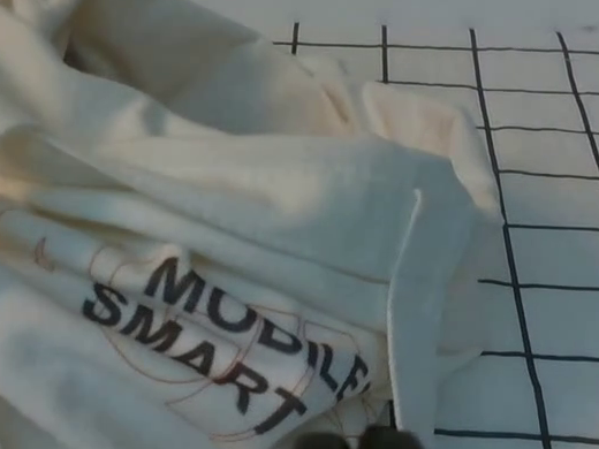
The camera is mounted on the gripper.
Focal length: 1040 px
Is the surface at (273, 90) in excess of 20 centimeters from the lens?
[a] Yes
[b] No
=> [a]
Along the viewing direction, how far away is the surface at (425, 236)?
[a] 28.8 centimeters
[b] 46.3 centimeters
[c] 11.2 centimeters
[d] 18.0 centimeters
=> [a]
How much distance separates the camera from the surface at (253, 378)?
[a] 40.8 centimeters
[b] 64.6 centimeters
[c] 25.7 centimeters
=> [c]
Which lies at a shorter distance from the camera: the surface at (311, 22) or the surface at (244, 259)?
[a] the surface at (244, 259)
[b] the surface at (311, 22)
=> [a]
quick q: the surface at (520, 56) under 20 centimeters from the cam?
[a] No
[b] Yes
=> [a]
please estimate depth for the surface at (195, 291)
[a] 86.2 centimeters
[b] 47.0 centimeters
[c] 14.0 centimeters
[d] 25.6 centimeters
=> [d]
